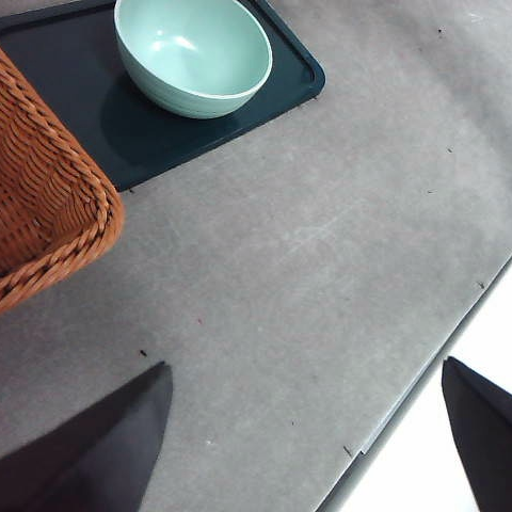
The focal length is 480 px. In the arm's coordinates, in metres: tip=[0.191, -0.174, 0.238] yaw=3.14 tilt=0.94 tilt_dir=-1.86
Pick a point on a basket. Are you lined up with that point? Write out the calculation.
Basket: pixel (22, 213)
Where the gripper would land if lowered vertically: (184, 474)
Offset right in the picture ≈ -0.124 m
Offset up in the picture ≈ 0.148 m
Picture right, in the arm's axes = (cos(yaw), sin(yaw)) = (cos(3.14), sin(3.14)) = (-1.000, 0.002)
Picture up, in the arm's axes = (-sin(yaw), cos(yaw)) = (-0.002, -1.000)
Move = offset right × picture right + offset up × picture up = -0.124 × (-1.000, 0.002) + 0.148 × (-0.002, -1.000) = (0.124, -0.148) m
Target = tip + move = (0.191, -0.174) + (0.124, -0.148) = (0.315, -0.322) m
Length of the move = √(0.124² + (-0.148)²) = 0.193 m
Lined up (within 0.02 m)? 0.193 ≥ 0.02, so no
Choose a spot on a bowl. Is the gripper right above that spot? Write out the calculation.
Bowl: pixel (190, 52)
Where the gripper would land if lowered vertically: (184, 474)
Offset right in the picture ≈ -0.041 m
Offset up in the picture ≈ 0.338 m
Picture right, in the arm's axes = (cos(yaw), sin(yaw)) = (cos(3.14), sin(3.14)) = (-1.000, 0.002)
Picture up, in the arm's axes = (-sin(yaw), cos(yaw)) = (-0.002, -1.000)
Move = offset right × picture right + offset up × picture up = -0.041 × (-1.000, 0.002) + 0.338 × (-0.002, -1.000) = (0.040, -0.338) m
Target = tip + move = (0.191, -0.174) + (0.040, -0.338) = (0.231, -0.512) m
Length of the move = √(0.040² + (-0.338)²) = 0.340 m
Lined up (within 0.02 m)? 0.340 ≥ 0.02, so no
